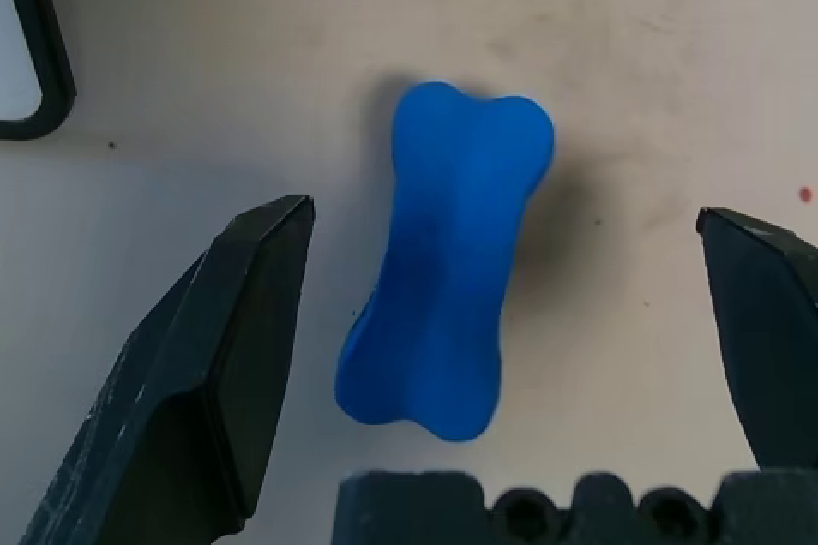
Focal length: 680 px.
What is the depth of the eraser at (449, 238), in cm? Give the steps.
True size ≈ 6.1 cm
Opposite edges: (409, 421), (481, 98)
Apparent size = √((481 - 409)² + (421 - 98)²) = 331 px
Distance from the camera = focal length · true size / apparent size = 680 · 6.1 / 331 = 12.5 cm
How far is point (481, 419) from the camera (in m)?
0.125
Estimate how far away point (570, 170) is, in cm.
14.3
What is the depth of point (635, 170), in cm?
14.3
